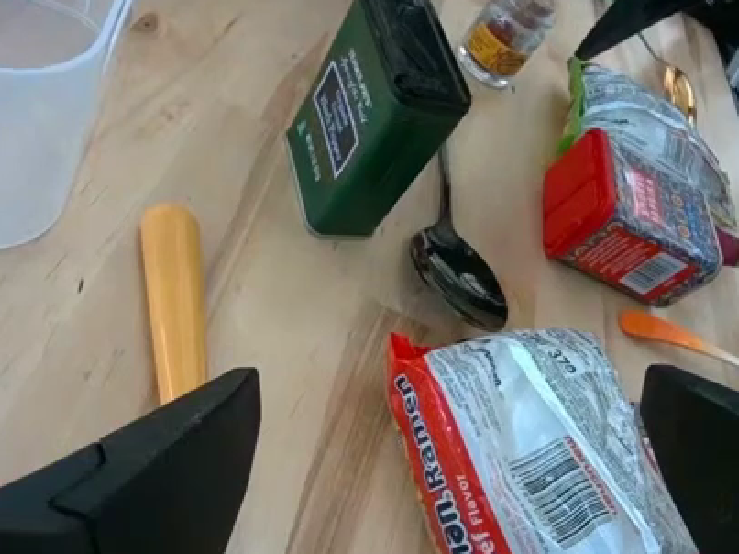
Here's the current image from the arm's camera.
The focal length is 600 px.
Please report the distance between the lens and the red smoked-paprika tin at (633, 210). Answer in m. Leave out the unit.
0.288
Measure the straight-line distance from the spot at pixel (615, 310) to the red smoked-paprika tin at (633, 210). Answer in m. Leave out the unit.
0.058
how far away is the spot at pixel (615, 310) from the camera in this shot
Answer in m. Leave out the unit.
0.315
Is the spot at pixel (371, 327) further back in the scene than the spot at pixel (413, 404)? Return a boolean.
true
